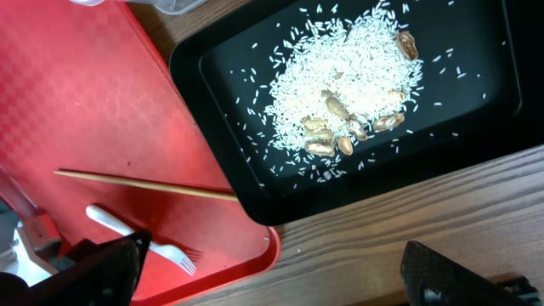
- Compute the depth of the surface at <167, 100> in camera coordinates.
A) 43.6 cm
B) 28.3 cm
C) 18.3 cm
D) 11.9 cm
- B) 28.3 cm
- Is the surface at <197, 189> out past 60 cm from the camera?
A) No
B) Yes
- A) No
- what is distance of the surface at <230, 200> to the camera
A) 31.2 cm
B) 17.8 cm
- A) 31.2 cm
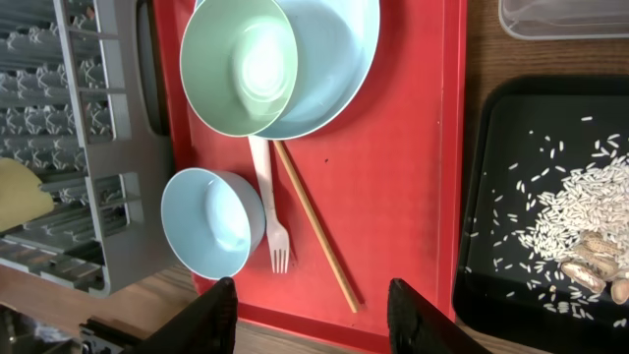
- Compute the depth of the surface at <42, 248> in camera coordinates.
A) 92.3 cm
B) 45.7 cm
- B) 45.7 cm
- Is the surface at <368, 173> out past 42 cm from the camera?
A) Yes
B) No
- B) No
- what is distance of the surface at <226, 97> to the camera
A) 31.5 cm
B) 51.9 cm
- A) 31.5 cm
